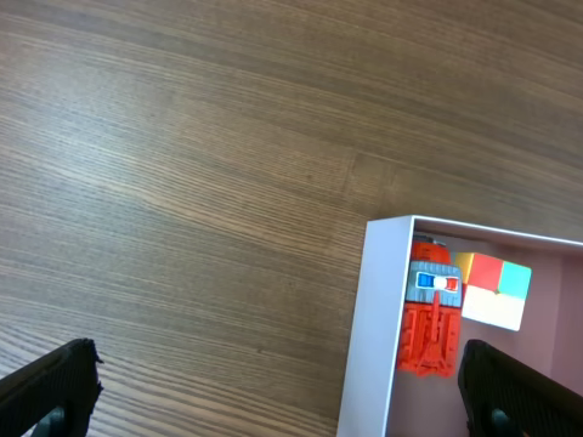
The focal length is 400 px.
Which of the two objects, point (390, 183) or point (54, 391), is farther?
point (390, 183)

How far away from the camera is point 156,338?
1.035 ft

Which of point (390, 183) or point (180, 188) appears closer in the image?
point (180, 188)

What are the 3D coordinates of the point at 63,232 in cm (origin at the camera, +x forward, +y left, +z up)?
(31.2, 18.4, -1.1)

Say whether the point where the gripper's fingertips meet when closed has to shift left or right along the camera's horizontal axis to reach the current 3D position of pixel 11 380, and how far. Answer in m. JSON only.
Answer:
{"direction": "left", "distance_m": 0.047}

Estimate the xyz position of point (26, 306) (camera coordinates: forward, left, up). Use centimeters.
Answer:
(30.4, 21.1, -7.0)

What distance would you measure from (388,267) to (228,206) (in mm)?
137

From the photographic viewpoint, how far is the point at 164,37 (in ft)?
1.092

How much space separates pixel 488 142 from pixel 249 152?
21.8cm

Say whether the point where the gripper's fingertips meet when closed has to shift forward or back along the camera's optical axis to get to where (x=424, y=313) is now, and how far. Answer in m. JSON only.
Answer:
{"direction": "forward", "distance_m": 0.177}

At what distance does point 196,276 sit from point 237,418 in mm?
121

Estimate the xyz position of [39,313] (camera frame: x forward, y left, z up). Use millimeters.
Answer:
(305, 200, -76)

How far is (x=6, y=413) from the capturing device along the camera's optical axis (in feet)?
0.209

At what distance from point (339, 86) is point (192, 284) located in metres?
0.212

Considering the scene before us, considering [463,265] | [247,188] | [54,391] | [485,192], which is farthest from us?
[485,192]

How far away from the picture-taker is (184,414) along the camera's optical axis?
0.315 metres

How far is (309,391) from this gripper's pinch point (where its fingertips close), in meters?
0.258

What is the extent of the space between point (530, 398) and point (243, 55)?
0.332 m

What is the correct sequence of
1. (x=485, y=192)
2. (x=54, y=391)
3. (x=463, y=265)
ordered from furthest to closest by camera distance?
(x=485, y=192) > (x=463, y=265) > (x=54, y=391)

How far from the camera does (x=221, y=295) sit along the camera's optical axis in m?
0.324

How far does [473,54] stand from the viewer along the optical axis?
0.367 meters

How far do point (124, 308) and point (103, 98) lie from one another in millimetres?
174

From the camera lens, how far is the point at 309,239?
33.6 centimetres

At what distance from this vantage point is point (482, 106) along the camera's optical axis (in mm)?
365

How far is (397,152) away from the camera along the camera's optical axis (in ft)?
1.153

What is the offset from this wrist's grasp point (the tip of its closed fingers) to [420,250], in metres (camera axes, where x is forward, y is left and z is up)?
(0.204, -0.101, 0.010)
